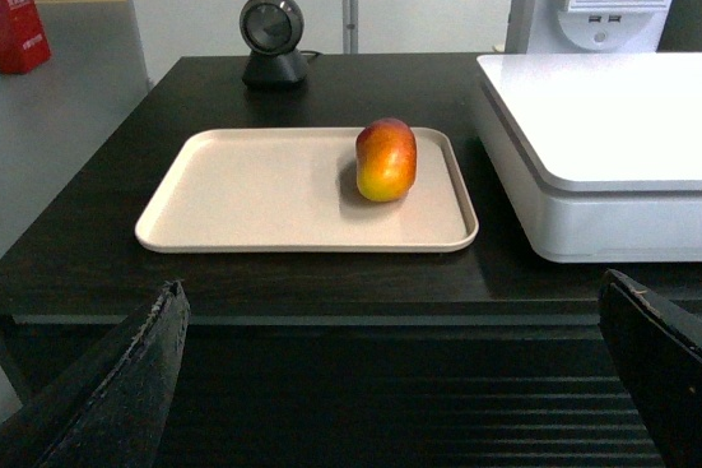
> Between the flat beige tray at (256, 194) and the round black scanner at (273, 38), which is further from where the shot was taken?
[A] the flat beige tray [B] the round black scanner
[B]
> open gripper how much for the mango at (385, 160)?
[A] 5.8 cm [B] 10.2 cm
[A]
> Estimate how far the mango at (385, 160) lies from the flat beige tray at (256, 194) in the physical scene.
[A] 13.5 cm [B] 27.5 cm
[A]
